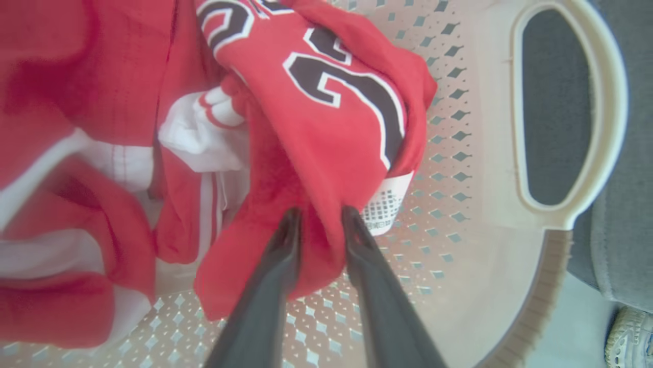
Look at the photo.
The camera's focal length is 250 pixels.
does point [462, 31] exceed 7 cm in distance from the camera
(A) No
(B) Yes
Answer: B
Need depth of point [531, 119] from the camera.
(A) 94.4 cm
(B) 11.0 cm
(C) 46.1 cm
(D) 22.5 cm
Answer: D
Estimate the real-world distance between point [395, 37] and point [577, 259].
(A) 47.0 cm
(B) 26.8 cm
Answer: B
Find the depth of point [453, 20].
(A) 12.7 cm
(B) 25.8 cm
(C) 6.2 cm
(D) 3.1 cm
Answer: A
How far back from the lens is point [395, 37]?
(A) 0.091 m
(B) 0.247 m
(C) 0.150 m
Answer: C
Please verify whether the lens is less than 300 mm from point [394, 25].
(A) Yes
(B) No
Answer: A
